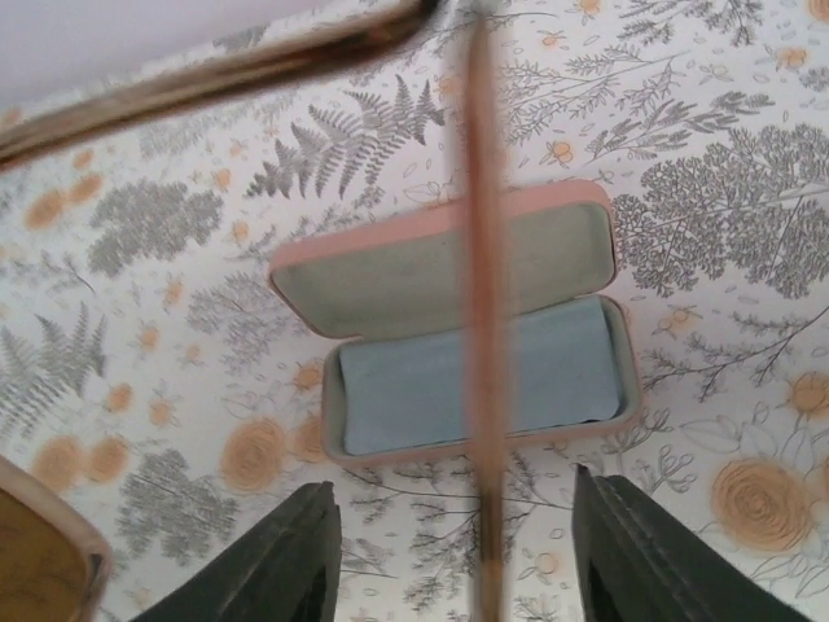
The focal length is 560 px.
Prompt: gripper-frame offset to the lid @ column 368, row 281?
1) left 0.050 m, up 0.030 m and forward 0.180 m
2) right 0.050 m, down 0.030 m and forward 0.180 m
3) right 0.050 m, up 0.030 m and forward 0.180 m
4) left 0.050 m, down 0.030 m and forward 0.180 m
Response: 4

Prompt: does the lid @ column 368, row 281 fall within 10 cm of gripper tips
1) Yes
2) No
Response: 2

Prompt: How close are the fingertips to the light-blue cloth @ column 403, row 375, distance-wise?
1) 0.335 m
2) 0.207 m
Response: 2

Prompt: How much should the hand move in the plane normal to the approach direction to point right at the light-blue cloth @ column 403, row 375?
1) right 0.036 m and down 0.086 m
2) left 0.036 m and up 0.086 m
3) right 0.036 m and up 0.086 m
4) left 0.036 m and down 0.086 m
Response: 4

